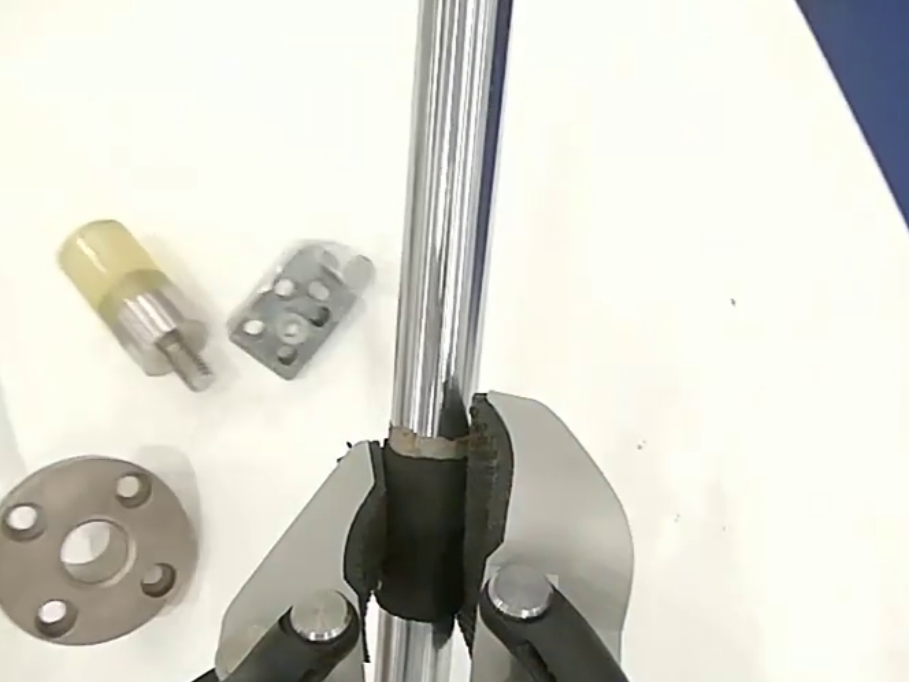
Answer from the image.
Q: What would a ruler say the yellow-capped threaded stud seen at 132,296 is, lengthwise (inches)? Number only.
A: 2.5
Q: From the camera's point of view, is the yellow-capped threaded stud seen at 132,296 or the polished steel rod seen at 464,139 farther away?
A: yellow-capped threaded stud
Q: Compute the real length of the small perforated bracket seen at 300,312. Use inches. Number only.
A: 1.9
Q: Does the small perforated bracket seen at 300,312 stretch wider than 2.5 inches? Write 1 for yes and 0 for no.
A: 0
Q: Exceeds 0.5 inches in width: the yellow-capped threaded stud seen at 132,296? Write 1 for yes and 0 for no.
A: 1
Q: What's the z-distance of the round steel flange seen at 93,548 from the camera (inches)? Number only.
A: 7.9
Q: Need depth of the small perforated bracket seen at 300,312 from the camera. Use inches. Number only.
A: 8.0
